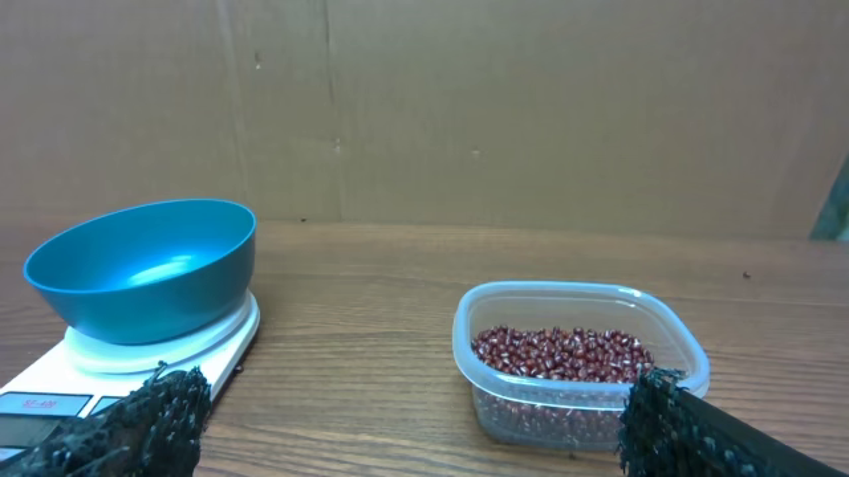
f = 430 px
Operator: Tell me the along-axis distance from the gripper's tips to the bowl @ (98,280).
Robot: 25.9 centimeters
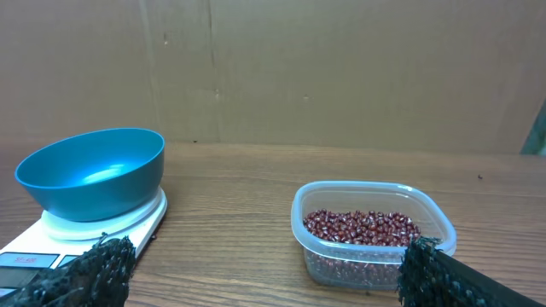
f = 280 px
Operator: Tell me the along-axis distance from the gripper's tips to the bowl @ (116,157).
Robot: 31.5 centimeters
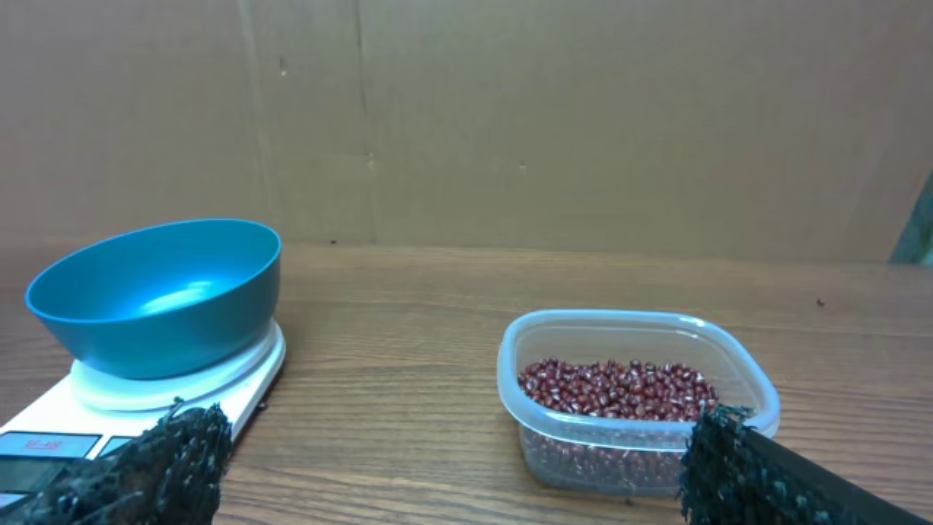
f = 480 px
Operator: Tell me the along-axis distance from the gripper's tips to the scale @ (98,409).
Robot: 17.5 centimeters
